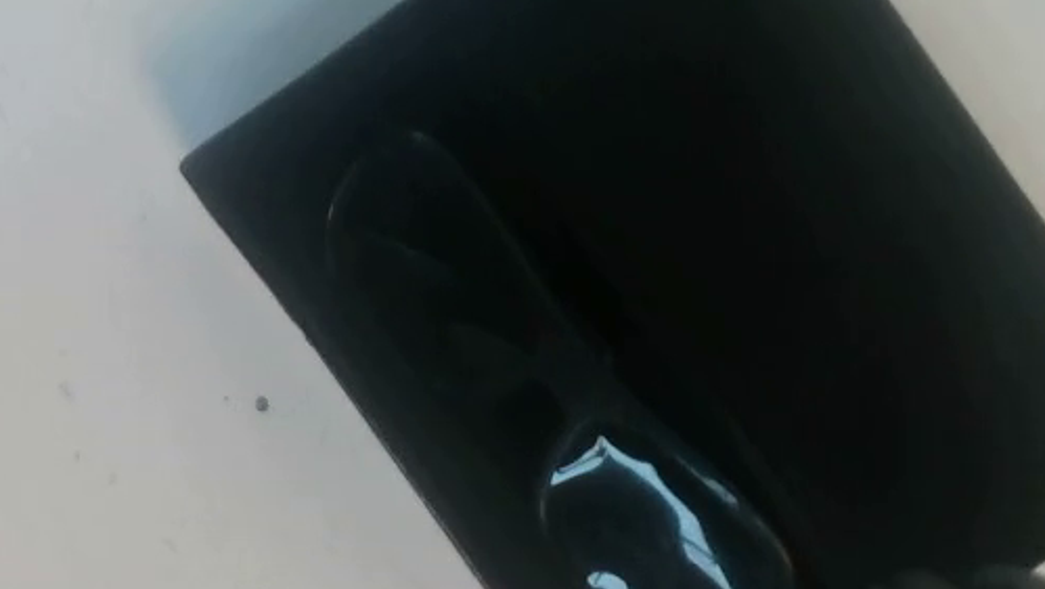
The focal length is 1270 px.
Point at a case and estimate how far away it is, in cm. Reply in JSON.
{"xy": [868, 185], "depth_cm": 26.0}
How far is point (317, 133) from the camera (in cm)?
27.0
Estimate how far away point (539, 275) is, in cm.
26.8
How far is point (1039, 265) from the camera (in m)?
0.26
